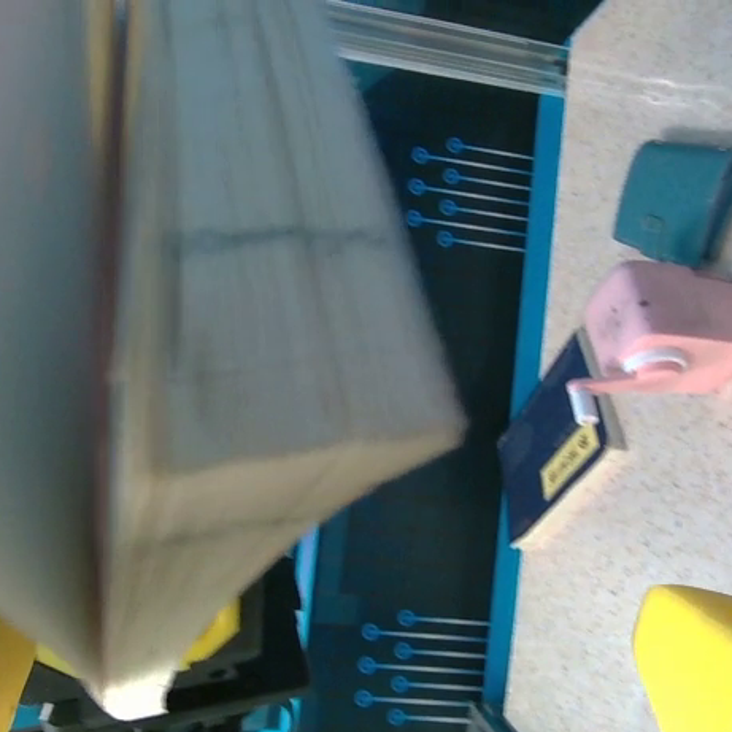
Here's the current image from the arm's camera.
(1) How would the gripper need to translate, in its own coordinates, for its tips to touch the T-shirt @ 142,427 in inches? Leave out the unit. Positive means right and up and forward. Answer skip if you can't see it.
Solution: skip
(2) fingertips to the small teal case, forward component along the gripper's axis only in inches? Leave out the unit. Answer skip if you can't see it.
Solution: 14.5
